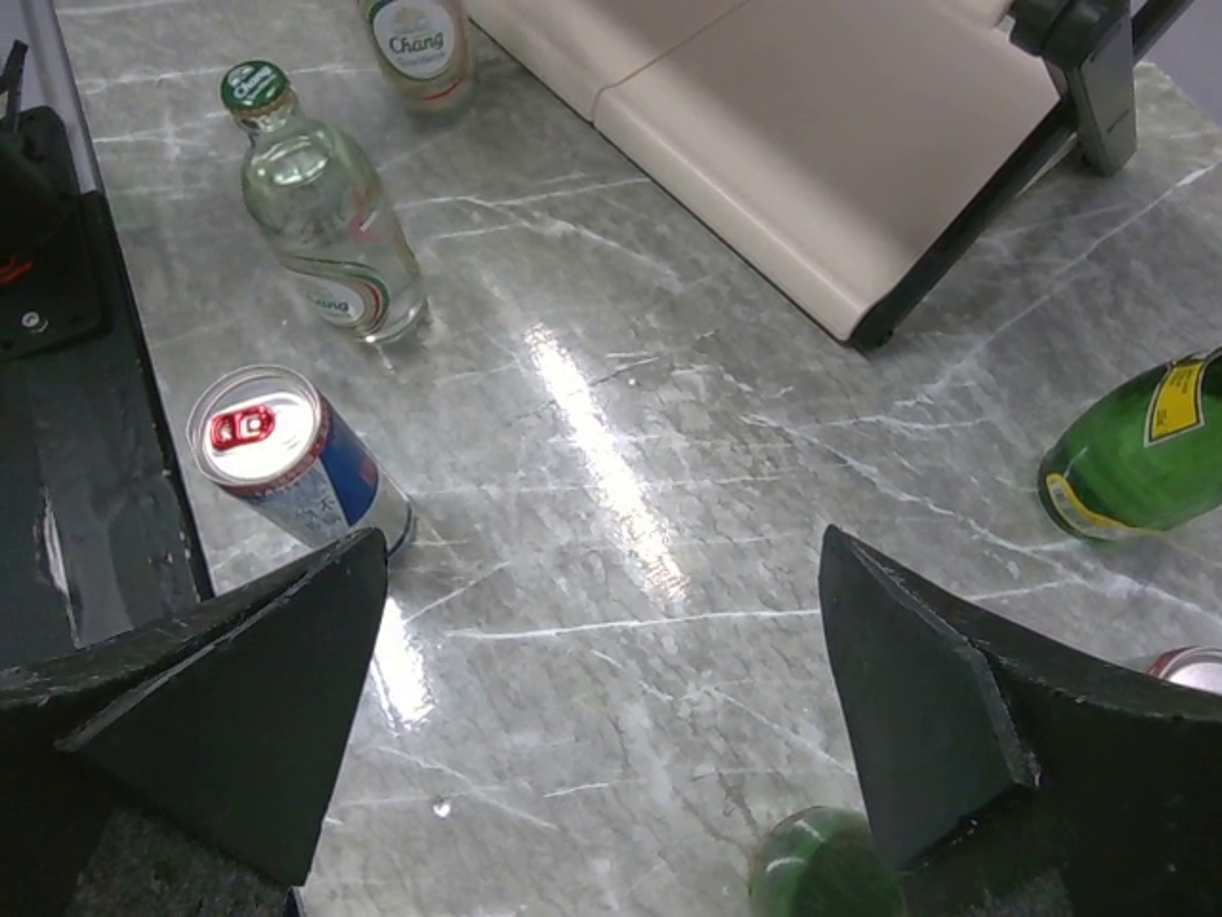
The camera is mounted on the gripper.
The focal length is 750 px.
Which direction, right or left from the camera's perspective, does the green bottle at (1135, 469) travel if someone pushes it directly away from the green cap at (256, 85)?
Answer: right
If the green bottle at (1135, 469) is towed to the left on screen, is it being pulled toward the green cap at (256, 85)?
Answer: yes
